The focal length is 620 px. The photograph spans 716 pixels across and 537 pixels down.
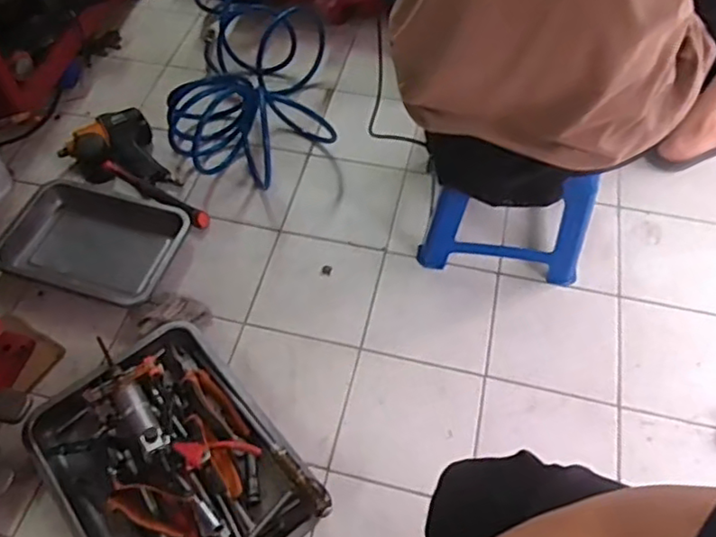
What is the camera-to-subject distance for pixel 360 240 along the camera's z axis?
1.147 meters

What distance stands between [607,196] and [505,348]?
409 millimetres

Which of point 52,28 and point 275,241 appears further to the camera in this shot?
point 52,28

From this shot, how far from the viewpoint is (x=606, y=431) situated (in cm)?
95.2

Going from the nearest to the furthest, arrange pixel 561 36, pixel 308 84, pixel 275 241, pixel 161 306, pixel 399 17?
pixel 561 36 < pixel 399 17 < pixel 161 306 < pixel 275 241 < pixel 308 84

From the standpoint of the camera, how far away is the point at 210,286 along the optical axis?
1092 millimetres

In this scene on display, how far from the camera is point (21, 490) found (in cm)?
89.0

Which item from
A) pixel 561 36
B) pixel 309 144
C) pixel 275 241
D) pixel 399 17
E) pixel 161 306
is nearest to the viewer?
pixel 561 36

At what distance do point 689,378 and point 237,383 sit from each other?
0.708 meters

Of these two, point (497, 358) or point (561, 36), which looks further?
point (497, 358)

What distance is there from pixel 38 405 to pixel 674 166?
4.035 ft

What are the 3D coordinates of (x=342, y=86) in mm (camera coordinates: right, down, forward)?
(-37, -418, 1412)

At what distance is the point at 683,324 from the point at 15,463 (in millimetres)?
1077

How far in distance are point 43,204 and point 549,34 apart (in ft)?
3.082

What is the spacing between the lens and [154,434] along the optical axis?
2.719ft

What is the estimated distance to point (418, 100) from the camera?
836 millimetres

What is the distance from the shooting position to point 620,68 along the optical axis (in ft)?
2.243

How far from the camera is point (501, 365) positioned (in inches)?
39.94

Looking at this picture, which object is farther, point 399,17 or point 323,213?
point 323,213

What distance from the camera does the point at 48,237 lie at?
1.125 m

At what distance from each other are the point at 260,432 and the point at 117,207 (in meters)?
0.538

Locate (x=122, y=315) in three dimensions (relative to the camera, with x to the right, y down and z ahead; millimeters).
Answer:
(-406, 81, 1049)

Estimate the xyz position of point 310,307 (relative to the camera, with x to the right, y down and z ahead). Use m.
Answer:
(-0.083, 0.068, 1.073)
